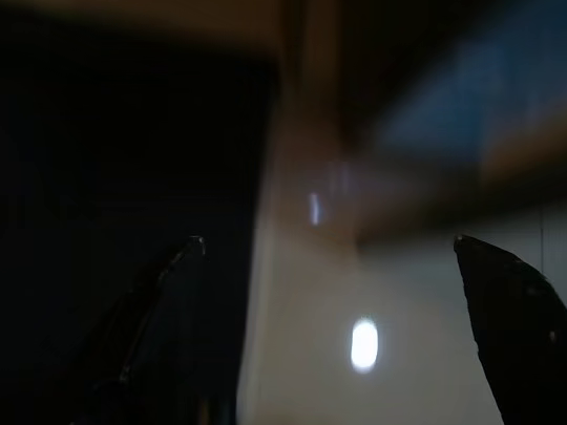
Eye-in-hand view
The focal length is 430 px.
Tell me the distance from the viewpoint to the spot at pixel (376, 313). Tell me briefly. -> About 0.862 meters from the camera.
What's the straight distance from the spot at pixel (276, 216) over to the spot at pixel (324, 256)? Tell me briefly. -> Best guess: 0.128 meters.
Work out how far the spot at pixel (321, 203) is from the camera's viewpoint. Tell me briefly. -> About 0.878 meters from the camera.
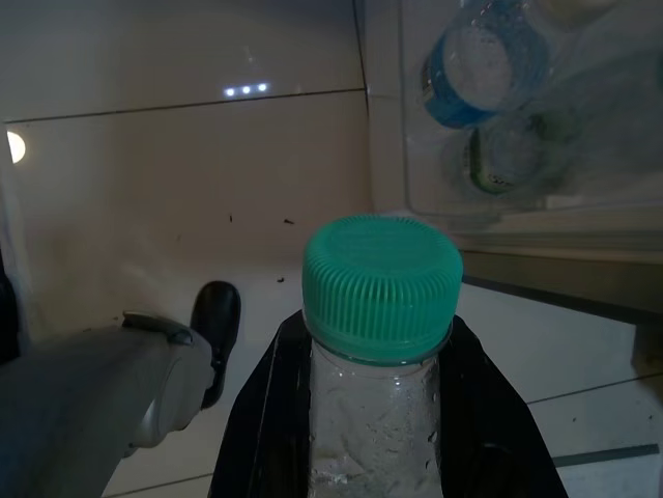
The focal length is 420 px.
Tell me the distance from the viewpoint to the spot at pixel (438, 387). Tell me briefly. -> About 0.076 meters from the camera.
What's the straight distance from the spot at pixel (172, 300) over to the spot at pixel (5, 227)? Tell me briefly. -> Best guess: 0.267 meters.
Work out how far the spot at pixel (356, 302) is from the camera's viewpoint. Tell me briefly. -> About 0.067 meters from the camera.
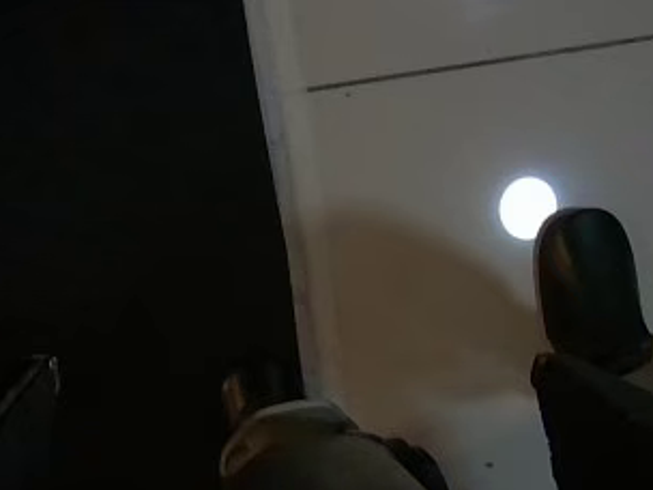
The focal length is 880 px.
Tell me the distance from the viewpoint to the spot at pixel (619, 59). Tell me briefly. -> About 0.697 meters from the camera.
What's the straight distance from the spot at pixel (430, 9) over to the spot at pixel (439, 89)? Tell me briefly. -> Best guess: 0.059 meters.
Work out how far the spot at pixel (430, 9) is from the camera's viewpoint. Tell me briefly. -> About 0.676 meters from the camera.
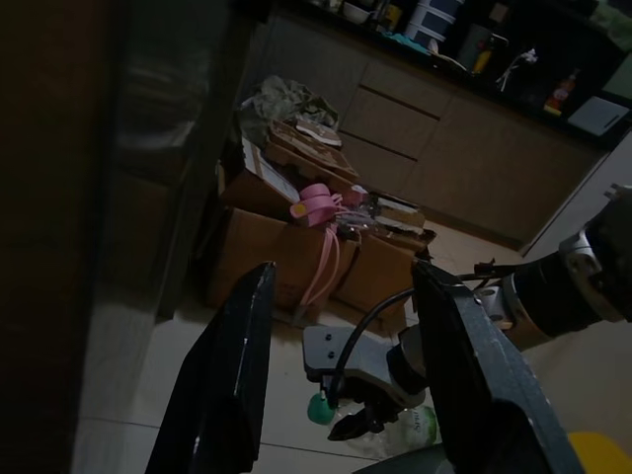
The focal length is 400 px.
Tell me the distance from the viewpoint to the spot at pixel (313, 367). Tell me briefly. -> About 0.338 meters from the camera.
What's the straight distance from the spot at pixel (356, 365) over to the spot at pixel (309, 225)? Tell me briefly. -> Best guess: 0.769 meters.
Work out how far the spot at pixel (356, 365) is from the camera's viewpoint. Tell me briefly. -> About 0.340 meters from the camera.
